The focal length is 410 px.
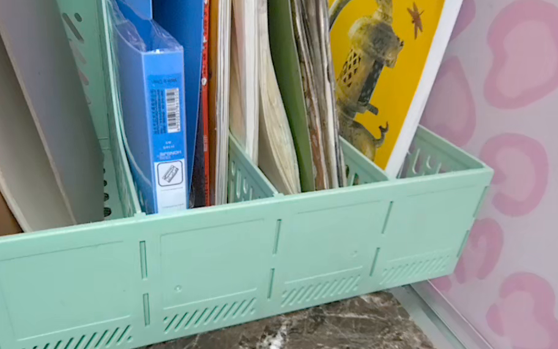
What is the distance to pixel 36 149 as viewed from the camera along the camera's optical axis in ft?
0.710

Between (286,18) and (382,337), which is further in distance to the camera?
(382,337)

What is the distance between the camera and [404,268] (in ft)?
1.035

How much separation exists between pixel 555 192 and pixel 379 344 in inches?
6.23

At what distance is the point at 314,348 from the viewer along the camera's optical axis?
26.5cm

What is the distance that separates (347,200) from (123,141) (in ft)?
0.473

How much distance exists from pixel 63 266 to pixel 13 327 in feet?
0.147

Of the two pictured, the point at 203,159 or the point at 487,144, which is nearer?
the point at 203,159

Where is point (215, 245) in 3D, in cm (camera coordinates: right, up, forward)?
(-3.7, -3.8, 23.1)

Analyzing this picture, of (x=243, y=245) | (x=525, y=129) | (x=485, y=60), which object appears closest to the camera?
(x=243, y=245)

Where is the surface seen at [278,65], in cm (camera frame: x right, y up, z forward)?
(-0.3, 6.9, 28.6)

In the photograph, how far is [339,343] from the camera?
27.1 centimetres

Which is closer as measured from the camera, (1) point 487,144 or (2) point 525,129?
(2) point 525,129

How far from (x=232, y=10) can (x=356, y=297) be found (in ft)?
0.670

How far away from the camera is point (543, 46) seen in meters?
0.315

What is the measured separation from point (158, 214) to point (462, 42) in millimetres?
295

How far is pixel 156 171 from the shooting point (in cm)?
20.8

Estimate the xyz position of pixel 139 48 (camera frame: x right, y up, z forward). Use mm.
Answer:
(-67, 55, 189)

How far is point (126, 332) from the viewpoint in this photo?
0.232 metres

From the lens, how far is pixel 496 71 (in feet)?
1.138

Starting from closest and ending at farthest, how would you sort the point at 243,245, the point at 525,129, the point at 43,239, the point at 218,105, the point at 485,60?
1. the point at 43,239
2. the point at 243,245
3. the point at 218,105
4. the point at 525,129
5. the point at 485,60

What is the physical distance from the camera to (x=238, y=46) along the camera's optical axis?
259 millimetres

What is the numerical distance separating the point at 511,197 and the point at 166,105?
0.276m
